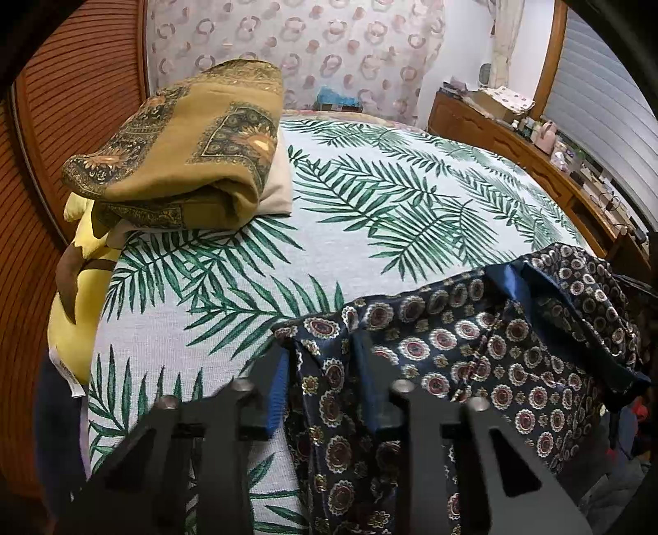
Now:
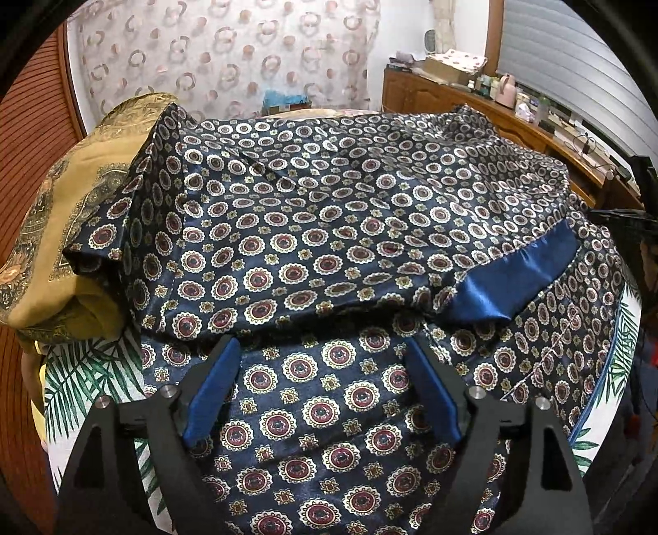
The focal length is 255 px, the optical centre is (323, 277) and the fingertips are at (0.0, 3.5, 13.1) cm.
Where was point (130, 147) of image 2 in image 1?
[257, 96]
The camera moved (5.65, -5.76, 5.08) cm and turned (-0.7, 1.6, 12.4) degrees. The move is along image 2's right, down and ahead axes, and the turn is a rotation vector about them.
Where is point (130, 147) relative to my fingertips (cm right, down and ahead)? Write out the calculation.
Same point in image 1: (257, 96)
Lens distortion: too large to triangulate
Estimated depth ≈ 15.5 cm
Right of the camera ≈ -17.1 cm
Down from the camera ≈ -11.5 cm
From the fingertips = (right, down, depth) - fingertips = (-17.1, -11.5, 15.5) - (0.0, 3.5, 13.1) = (-17.1, -15.0, 2.4) cm
Between the fingers? no
